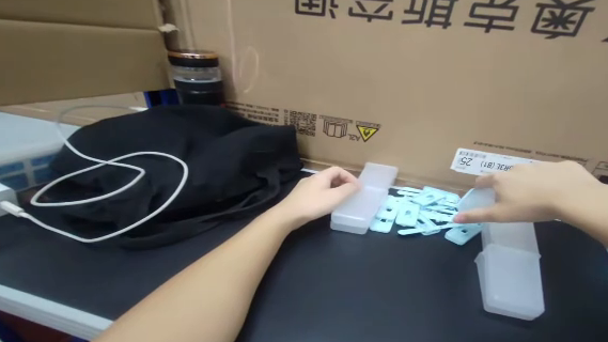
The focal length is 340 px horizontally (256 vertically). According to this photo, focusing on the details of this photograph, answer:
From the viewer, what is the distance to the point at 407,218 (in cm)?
43.1

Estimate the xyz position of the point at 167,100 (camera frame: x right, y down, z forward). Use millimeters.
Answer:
(-219, -149, 628)

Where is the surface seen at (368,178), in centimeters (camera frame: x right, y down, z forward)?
(9.7, 1.5, 49.5)

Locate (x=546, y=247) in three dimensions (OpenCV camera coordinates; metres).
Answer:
(0.271, 0.113, 0.334)

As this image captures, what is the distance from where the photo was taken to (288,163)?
53.0 cm

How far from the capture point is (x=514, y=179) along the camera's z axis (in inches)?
12.00

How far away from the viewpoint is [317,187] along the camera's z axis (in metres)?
0.418

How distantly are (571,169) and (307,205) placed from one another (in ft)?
0.880

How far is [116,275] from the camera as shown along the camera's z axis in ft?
1.395

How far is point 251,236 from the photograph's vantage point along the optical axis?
327mm

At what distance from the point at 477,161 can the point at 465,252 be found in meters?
0.180

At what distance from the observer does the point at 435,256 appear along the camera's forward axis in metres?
0.378

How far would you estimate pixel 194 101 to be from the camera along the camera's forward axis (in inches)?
22.17

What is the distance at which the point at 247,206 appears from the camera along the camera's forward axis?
463mm

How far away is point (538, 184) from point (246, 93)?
1.498ft
